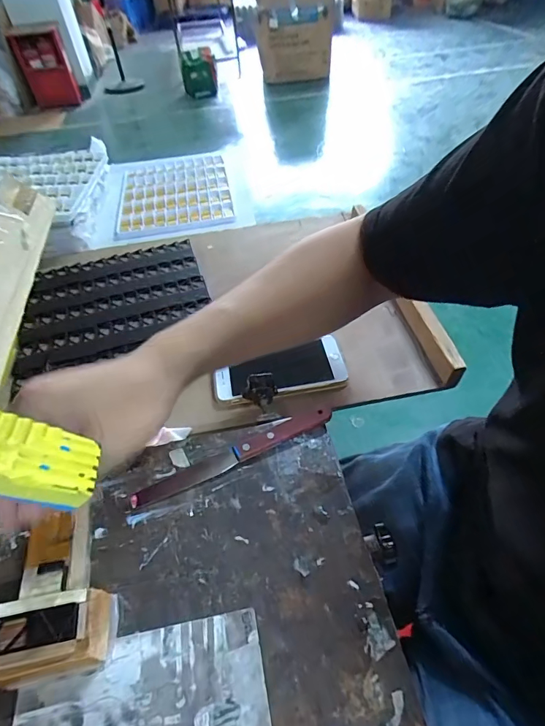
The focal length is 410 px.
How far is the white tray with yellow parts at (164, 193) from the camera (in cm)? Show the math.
Edge pixels: (95, 219), (250, 197)
Real size ≈ 31.3 cm
Apparent size = √((250 - 95)² + (219 - 197)²) = 157 px
Distance from the camera = focal length × real size / apparent size = 410 × 31.3 / 157 = 81.7 cm
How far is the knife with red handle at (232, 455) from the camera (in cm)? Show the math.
Edge pixels: (129, 506), (327, 409)
Real size ≈ 18.9 cm
Apparent size = √((327 - 129)² + (506 - 409)²) = 220 px
Distance from the camera = focal length × real size / apparent size = 410 × 18.9 / 220 = 35.2 cm
